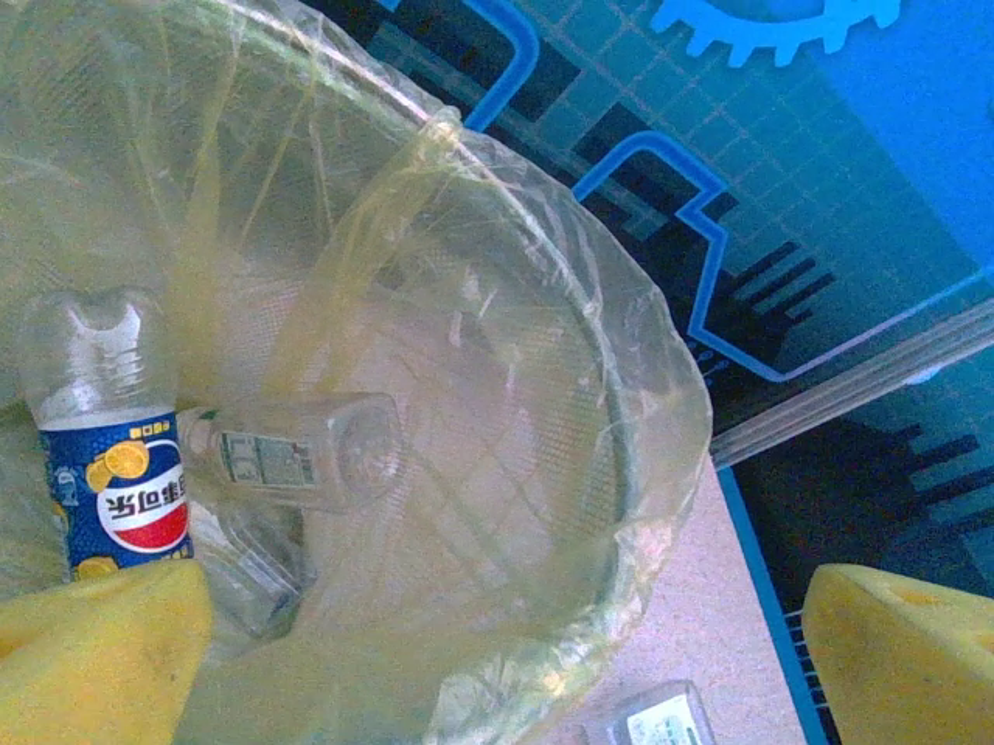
Input: To shove the blue-labelled bottle at pixel (95, 360) toward the middle of the image, which side of it do you press on, right or left?
Output: left
Input: In the camera's image, would moving the blue-labelled bottle at pixel (95, 360) straight to the right head it toward the white-capped bottle at pixel (322, 453)?
Output: yes
